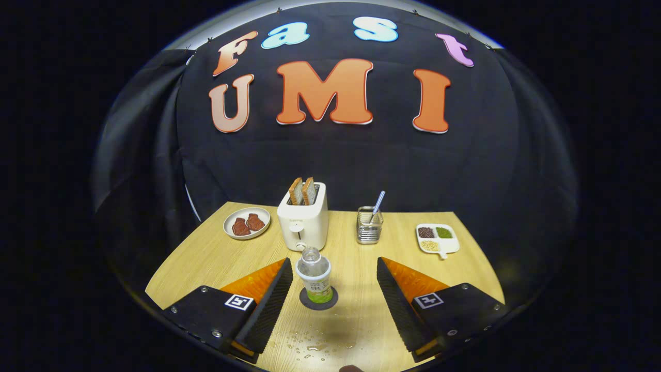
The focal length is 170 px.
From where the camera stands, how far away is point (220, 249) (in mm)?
441

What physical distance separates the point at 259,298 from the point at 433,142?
0.66 meters

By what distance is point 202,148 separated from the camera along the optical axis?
68.2 cm

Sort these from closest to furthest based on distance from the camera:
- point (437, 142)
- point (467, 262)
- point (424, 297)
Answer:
point (424, 297)
point (467, 262)
point (437, 142)

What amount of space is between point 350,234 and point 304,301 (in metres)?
0.30

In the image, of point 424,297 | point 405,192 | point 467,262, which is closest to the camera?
point 424,297

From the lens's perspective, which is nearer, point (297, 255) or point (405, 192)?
point (297, 255)

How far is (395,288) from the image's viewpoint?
9.1 centimetres

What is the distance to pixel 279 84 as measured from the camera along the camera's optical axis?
0.49 meters

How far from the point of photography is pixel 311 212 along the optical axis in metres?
0.42

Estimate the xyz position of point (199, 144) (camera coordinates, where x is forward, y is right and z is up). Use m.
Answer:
(0.672, -0.761, 0.305)

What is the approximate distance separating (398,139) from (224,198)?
3.107 feet

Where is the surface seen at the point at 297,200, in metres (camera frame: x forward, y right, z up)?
(0.454, -0.106, -0.023)

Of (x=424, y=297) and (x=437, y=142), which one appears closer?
(x=424, y=297)

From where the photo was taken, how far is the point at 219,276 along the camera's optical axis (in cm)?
33.6

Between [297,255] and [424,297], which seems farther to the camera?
[297,255]

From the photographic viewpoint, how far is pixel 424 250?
0.44 metres

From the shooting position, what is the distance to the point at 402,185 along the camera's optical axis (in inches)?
24.56

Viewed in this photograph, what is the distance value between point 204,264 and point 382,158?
2.420 ft

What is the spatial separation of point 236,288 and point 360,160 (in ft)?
1.92

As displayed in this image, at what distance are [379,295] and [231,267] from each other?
41.3 centimetres

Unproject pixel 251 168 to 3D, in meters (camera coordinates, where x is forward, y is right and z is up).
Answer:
(0.705, -0.391, 0.130)

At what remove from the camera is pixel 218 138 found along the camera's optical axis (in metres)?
0.64
